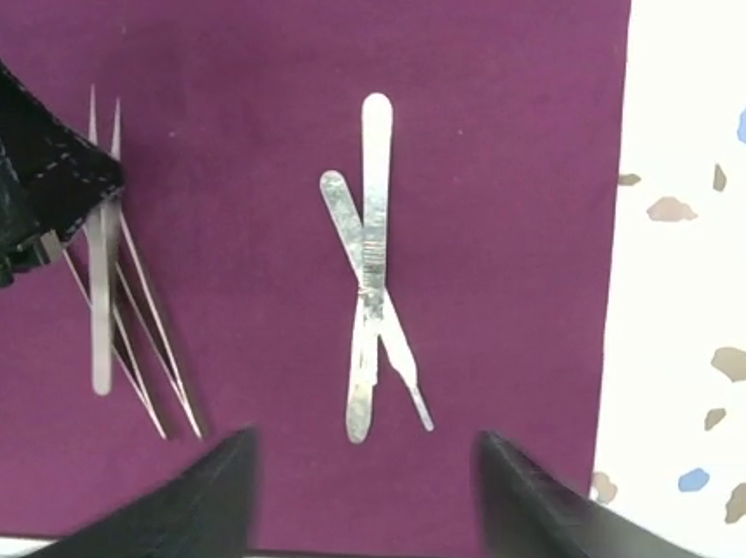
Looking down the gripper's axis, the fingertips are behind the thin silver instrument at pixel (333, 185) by 166 millimeters.
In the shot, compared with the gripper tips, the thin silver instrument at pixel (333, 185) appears higher.
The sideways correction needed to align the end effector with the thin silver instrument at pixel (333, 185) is 16 millimeters left.
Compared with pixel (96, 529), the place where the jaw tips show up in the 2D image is higher.
